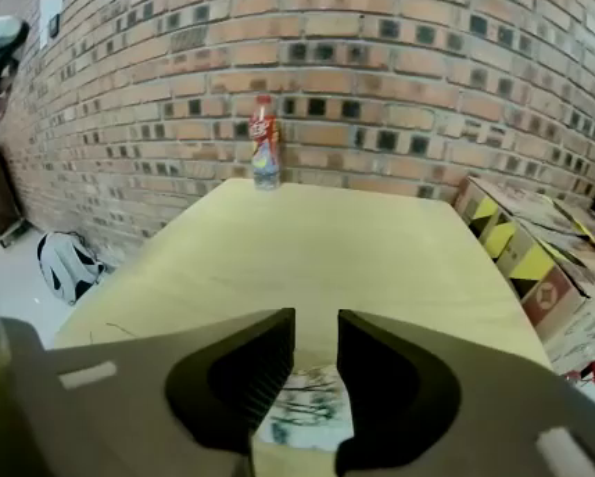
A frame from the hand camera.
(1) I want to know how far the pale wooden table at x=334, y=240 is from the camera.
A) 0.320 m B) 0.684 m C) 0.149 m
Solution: A) 0.320 m
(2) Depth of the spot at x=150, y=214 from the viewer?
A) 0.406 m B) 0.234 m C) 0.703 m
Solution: C) 0.703 m
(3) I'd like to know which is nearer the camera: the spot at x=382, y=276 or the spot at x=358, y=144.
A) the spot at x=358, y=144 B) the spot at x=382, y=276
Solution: B) the spot at x=382, y=276
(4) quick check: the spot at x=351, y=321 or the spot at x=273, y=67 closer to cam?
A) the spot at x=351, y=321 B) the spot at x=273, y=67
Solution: A) the spot at x=351, y=321
